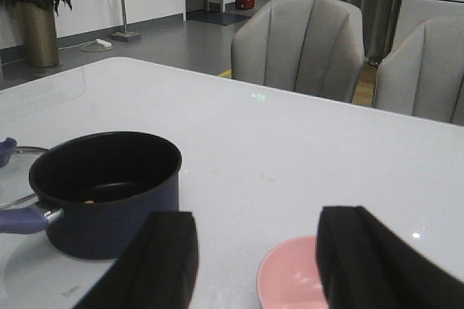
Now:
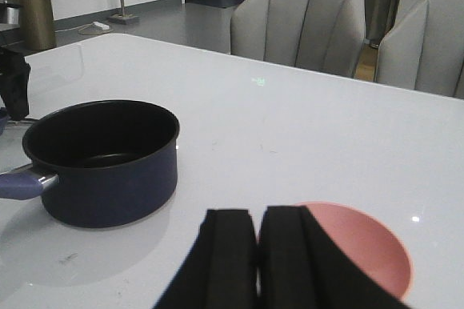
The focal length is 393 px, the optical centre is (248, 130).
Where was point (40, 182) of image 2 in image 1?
[45, 216]
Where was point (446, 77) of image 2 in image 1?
[444, 99]
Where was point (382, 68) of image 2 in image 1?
[381, 91]
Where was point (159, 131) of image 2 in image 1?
[161, 161]
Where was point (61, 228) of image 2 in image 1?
[64, 260]
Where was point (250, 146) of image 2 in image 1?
[250, 174]
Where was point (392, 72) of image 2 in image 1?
[391, 95]
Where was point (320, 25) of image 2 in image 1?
[319, 48]
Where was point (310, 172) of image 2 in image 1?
[309, 201]
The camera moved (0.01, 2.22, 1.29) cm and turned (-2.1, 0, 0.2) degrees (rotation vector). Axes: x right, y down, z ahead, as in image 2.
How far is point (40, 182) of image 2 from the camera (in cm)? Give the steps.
Match in image 1: (45, 216)
Lens distortion: small
With the camera's turn undone = (45, 216) rotated by (2.1, 0, -0.2) degrees = (47, 202)
Disparity in y = 202 - 182 = 20 px
Pixels from centre = 202 - 130 = 72 px
Depth = (focal length * move down - pixels from centre * move ahead) / disparity = (393 * 2.22 - 72 * 1.29) / 20 = (872.46 - 92.88) / 20 = 779.58 / 20 = 39.0 cm
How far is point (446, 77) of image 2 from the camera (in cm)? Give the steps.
Match in image 1: (444, 99)
Lens distortion: small
With the camera's turn undone = (444, 99) rotated by (2.1, 0, -0.2) degrees = (445, 84)
Disparity in y = 84 - 77 = 7 px, too small to triangulate
Depth by eye ~ 120.4 cm
